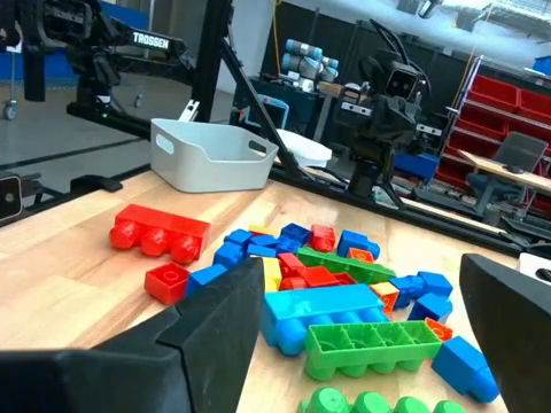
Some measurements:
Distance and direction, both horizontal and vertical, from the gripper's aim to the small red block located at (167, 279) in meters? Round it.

Left by 0.16 metres and down by 0.12 metres

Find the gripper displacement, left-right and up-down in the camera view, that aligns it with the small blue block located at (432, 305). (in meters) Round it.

Right by 0.11 metres and down by 0.19 metres

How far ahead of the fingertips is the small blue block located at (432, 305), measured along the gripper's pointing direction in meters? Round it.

About 0.26 metres

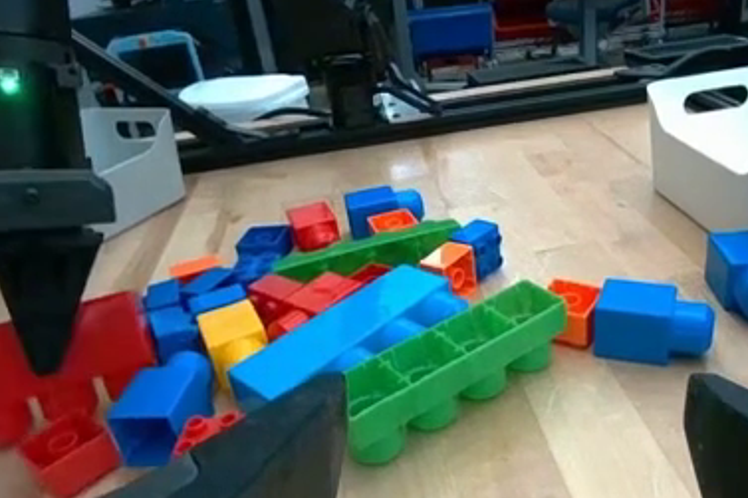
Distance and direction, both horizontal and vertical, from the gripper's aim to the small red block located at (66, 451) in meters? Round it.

Left by 0.19 metres and down by 0.12 metres

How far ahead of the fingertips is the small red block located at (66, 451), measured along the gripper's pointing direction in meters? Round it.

About 0.16 metres

